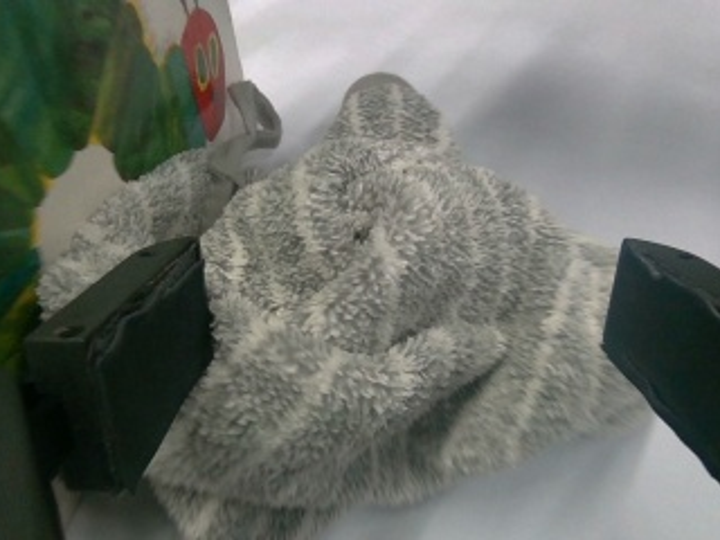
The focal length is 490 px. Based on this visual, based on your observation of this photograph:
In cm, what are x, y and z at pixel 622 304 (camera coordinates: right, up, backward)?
(4.9, -0.7, -9.0)

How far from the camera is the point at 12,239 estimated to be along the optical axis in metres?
0.09

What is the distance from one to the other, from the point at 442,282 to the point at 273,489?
5.8 centimetres

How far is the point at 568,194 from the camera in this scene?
0.20 metres

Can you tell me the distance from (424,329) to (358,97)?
0.08 metres

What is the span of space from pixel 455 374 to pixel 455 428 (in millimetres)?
23

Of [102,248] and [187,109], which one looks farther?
[187,109]

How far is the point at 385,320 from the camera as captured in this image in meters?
0.10

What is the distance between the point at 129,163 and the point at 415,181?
6.7 cm

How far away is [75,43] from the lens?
10.2 centimetres

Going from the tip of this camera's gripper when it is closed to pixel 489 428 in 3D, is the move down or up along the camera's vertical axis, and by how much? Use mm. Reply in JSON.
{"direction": "down", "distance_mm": 32}

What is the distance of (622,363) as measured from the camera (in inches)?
3.52

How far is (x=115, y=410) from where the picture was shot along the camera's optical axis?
66 mm

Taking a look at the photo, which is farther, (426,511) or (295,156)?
(295,156)

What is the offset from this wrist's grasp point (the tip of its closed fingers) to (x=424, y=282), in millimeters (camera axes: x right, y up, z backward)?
(0, 5, 9)

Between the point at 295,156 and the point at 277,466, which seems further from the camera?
the point at 295,156

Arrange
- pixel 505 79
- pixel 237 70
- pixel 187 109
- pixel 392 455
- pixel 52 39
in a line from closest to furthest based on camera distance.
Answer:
pixel 52 39 < pixel 392 455 < pixel 187 109 < pixel 237 70 < pixel 505 79

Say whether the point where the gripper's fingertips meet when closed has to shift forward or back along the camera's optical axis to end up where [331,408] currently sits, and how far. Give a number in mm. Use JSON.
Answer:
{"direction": "back", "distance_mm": 19}

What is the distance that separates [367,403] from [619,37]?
0.26 metres

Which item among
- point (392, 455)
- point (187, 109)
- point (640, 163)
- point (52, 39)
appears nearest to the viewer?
point (52, 39)

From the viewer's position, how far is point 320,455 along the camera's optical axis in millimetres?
99

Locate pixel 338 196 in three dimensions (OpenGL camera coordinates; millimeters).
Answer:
(-5, 17, -112)

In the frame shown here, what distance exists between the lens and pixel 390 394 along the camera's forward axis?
0.319ft

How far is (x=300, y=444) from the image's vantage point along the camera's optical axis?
0.315 ft

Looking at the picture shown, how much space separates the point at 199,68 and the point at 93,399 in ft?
0.39

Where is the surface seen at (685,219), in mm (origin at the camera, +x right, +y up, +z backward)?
(134, 21, -195)

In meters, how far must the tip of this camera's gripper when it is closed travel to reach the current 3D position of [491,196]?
0.03
